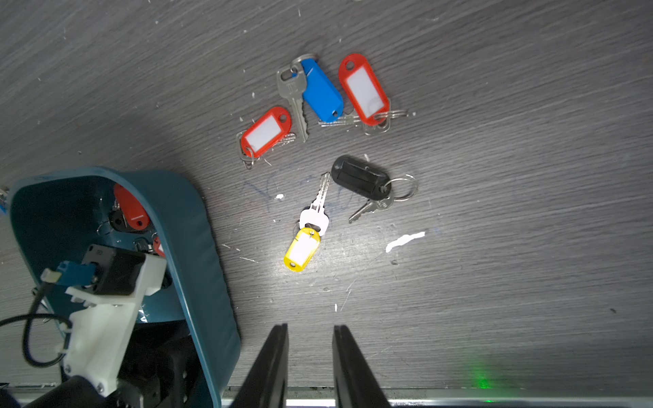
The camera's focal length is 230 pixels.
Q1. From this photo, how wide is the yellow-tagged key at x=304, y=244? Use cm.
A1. 2

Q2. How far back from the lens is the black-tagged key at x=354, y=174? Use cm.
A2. 18

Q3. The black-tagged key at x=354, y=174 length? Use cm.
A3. 5

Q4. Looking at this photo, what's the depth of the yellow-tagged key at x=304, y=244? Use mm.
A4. 209

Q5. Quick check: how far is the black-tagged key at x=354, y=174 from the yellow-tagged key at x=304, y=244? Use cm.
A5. 7

